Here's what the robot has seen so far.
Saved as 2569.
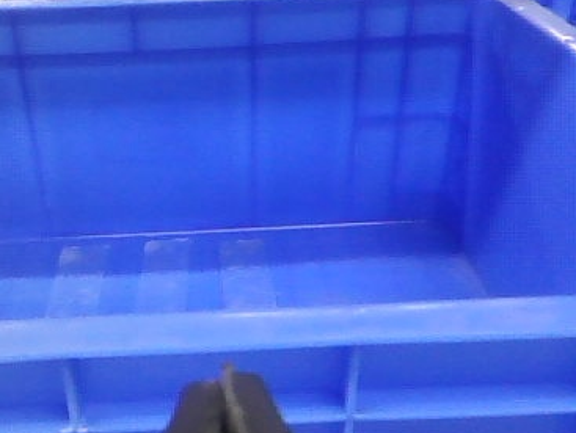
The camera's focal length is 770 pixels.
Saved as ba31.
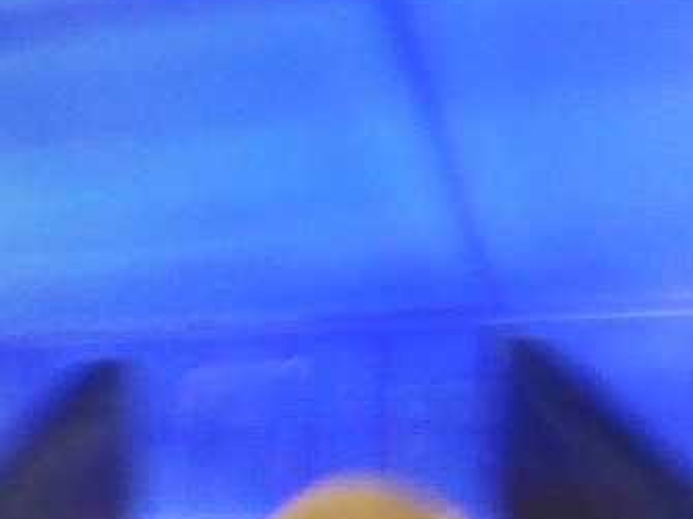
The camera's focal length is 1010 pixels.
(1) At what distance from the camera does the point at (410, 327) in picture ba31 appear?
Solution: around 21.7 cm
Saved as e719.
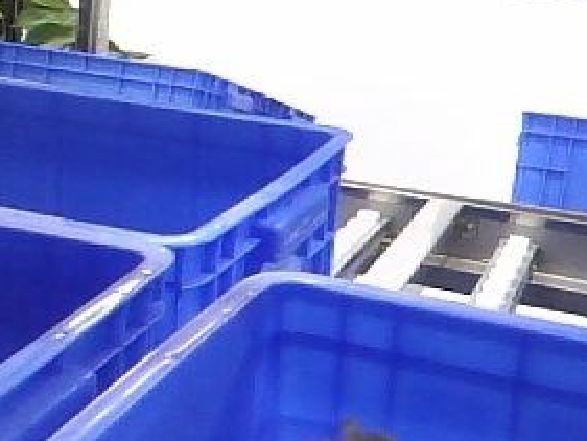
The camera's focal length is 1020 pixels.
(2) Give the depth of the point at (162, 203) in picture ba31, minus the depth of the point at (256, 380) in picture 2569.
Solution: 5.4 cm
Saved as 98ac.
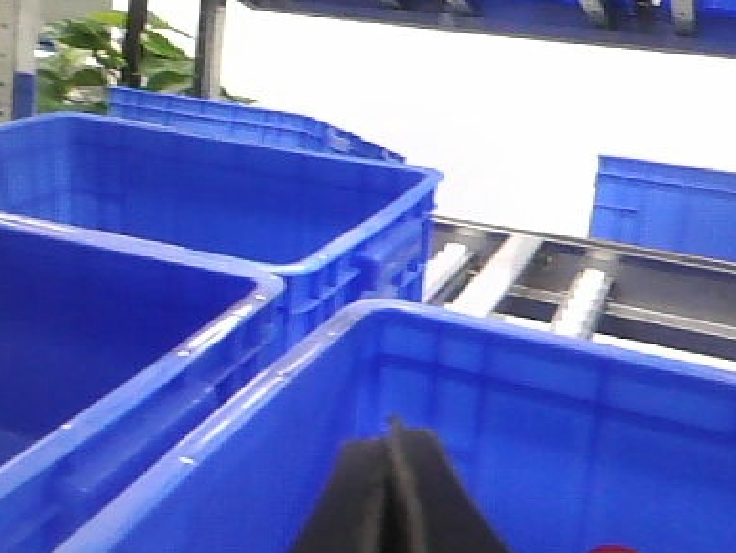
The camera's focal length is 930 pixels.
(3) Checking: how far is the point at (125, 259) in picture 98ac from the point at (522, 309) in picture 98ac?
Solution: around 63.2 cm
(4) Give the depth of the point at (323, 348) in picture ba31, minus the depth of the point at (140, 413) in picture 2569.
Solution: 3.4 cm
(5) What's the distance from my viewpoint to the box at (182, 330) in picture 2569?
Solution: around 17.5 cm
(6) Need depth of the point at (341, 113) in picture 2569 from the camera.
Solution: around 46.8 cm
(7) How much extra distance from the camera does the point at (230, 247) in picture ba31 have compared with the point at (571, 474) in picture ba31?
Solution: around 9.4 cm
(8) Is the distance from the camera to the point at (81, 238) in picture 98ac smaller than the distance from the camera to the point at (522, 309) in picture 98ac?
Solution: yep
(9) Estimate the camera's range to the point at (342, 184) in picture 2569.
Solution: around 49.2 cm
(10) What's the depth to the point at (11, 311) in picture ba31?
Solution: around 21.7 cm
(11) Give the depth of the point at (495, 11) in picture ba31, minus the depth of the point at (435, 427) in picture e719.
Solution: -38.5 cm
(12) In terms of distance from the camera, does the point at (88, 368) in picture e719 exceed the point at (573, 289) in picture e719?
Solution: nope
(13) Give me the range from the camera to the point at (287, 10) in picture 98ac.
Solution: around 176.8 cm
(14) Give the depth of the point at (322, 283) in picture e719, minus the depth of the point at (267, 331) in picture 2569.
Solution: 33.3 cm
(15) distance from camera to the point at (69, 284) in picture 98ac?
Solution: around 58.2 cm
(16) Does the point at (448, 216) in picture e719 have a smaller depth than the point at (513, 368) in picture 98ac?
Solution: nope
